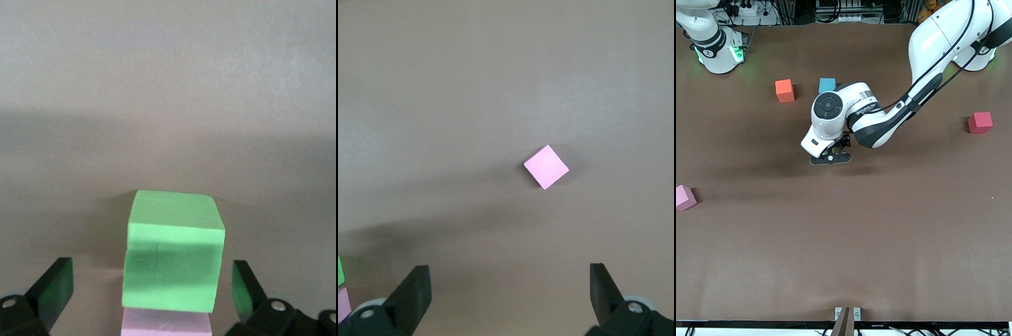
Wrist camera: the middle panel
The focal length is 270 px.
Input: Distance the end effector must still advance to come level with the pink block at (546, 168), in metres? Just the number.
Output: 0.347
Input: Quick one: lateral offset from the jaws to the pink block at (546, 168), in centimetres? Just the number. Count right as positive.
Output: 4.7
